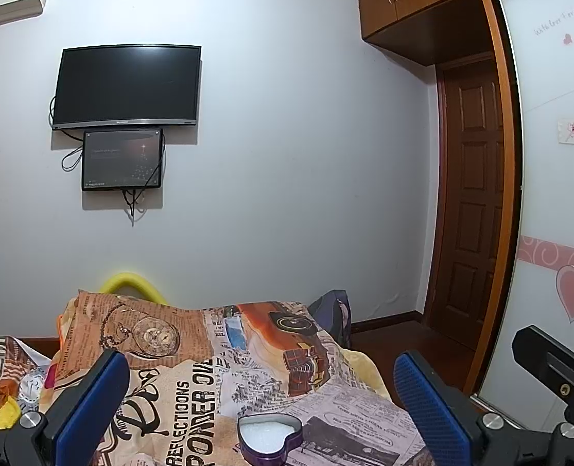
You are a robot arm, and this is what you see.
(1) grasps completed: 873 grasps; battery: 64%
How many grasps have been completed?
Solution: 873 grasps have been completed.
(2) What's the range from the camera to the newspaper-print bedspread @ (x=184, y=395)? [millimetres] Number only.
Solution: 486
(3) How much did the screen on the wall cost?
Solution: Can't tell from the photo.
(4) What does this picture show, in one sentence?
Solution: A robot gripper's view of a room with a printed cloth covering in front, a wall-mounted screen with a dark panel below it, and a brown wooden door on the right.
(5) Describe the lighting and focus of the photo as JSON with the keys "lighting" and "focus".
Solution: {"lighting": "evenly lit indoors", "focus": "mostly sharp"}
